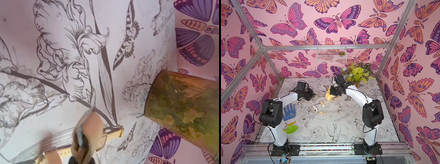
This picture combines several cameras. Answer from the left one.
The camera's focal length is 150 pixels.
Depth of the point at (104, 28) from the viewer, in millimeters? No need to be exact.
190 millimetres
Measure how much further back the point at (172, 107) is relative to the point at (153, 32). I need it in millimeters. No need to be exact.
81 millimetres
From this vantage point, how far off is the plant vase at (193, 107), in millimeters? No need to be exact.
389 millimetres
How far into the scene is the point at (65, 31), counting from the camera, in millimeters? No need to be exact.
142 millimetres
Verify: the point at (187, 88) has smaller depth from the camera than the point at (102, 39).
No
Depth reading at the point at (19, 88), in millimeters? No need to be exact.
119 millimetres
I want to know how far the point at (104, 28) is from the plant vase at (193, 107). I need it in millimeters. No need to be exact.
305 millimetres
